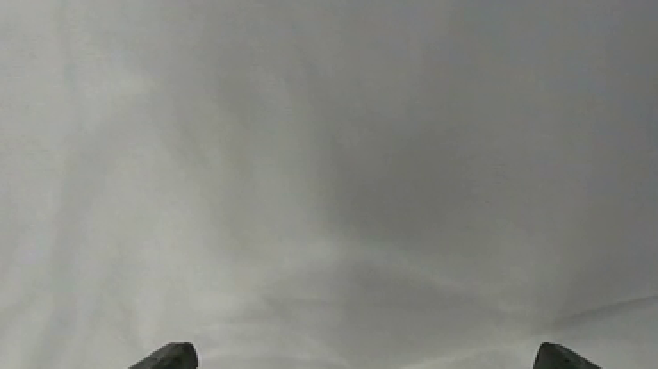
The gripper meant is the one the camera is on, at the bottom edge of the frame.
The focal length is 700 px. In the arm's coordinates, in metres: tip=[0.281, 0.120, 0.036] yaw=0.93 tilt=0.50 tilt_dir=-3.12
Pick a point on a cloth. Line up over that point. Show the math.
Cloth: at (361, 116)
Spot straight below the gripper: (398, 302)
Error right in the image ≈ -0.008 m
Error up in the image ≈ 0.045 m
Image right, in the arm's axes = (cos(yaw), sin(yaw)) = (cos(0.93), sin(0.93)) = (0.598, 0.802)
Image up, in the arm's axes = (-sin(yaw), cos(yaw)) = (-0.802, 0.598)
Move = error right × image right + error up × image up = -0.008 × (0.598, 0.802) + 0.045 × (-0.802, 0.598) = (-0.041, 0.020) m
Target = tip + move = (0.281, 0.120) + (-0.041, 0.020) = (0.240, 0.140) m
Distance to move = √((-0.041)² + 0.020²) = 0.046 m
Lined up to begin with (within 0.02 m)? 0.046 ≥ 0.02, so no
